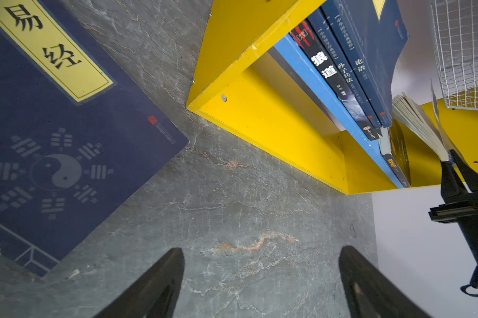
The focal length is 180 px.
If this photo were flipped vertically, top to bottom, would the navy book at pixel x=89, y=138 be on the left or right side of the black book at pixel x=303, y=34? left
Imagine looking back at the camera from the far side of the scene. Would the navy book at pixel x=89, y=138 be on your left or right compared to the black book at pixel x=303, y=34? right
